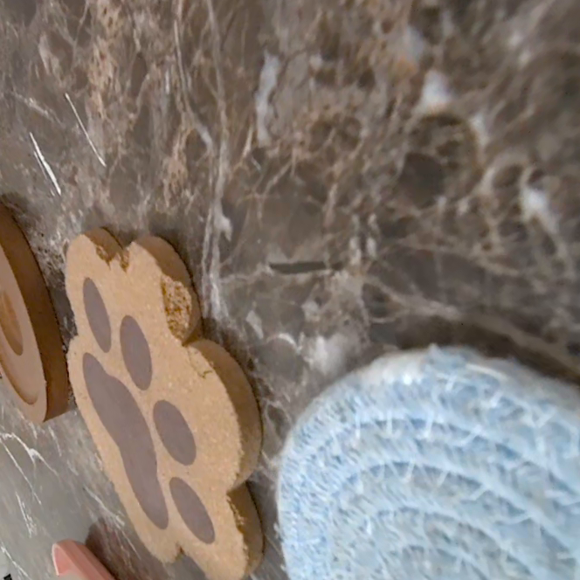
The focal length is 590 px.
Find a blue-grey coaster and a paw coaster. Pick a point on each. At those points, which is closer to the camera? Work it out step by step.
Blue-grey coaster: pixel (499, 521), depth ≈ 9.1 cm
Paw coaster: pixel (167, 401), depth ≈ 17.7 cm
Comparison: 9.1 < 17.7
Closer to the camera: blue-grey coaster
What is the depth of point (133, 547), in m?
0.278
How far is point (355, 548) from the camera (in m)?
0.123
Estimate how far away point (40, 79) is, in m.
0.195
